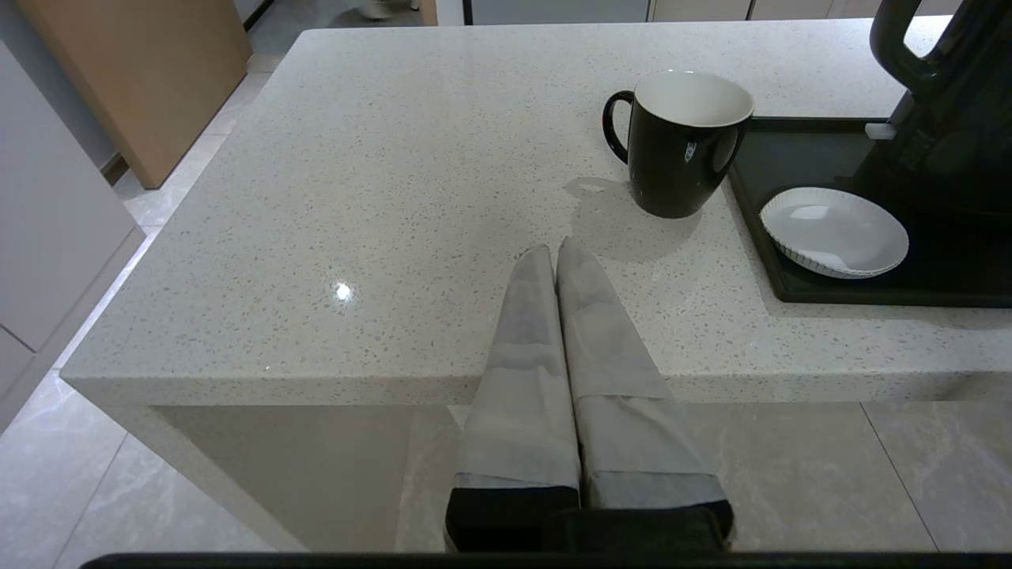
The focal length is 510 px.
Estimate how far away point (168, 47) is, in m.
1.966
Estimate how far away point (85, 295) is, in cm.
149.8
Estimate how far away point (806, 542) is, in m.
1.001
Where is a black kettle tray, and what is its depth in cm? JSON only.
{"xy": [817, 287], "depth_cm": 37.8}
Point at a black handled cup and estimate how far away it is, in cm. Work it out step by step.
Location: (678, 141)
Edges: (638, 206), (696, 72)
Apparent span = √((696 − 638)² + (206 − 72)²) = 146 px
Actual span ≈ 11.9 cm
Distance from the camera = focal length × actual span / apparent span = 510 × 11.9 / 146 = 41.6 cm
